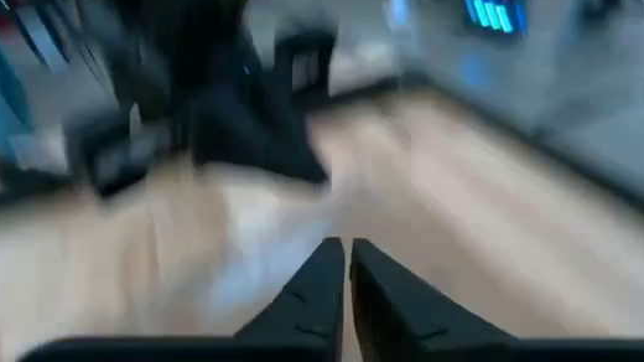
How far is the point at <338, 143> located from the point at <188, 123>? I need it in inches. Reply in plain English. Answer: The point at <338, 143> and the point at <188, 123> sit about 10.5 inches from each other.
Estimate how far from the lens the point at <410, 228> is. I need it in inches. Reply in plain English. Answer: The distance between the lens and the point at <410, 228> is 14.2 inches.
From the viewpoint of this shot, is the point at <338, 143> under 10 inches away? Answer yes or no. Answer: No.
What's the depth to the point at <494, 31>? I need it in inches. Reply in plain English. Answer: The photo places the point at <494, 31> at a depth of 119.4 inches.
